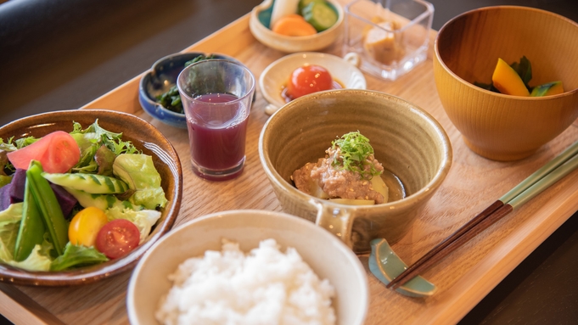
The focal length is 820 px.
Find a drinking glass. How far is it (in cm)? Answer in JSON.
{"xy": [216, 115], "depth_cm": 54.7}
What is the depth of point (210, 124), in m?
0.55
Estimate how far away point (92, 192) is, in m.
0.51
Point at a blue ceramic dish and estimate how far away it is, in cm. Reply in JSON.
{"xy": [165, 83], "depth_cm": 64.8}
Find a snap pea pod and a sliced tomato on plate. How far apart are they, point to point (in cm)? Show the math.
Snap pea pod: pixel (47, 206), depth ≈ 49.4 cm
Sliced tomato on plate: pixel (48, 153), depth ≈ 51.5 cm
Gap across the image ≈ 3.3 cm
Depth gap = 51.5 − 49.4 = 2.1 cm
Total distance = √(gap across the image² + depth gap²) = √(3.3² + 2.1²) = 3.9 cm
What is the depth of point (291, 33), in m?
0.70
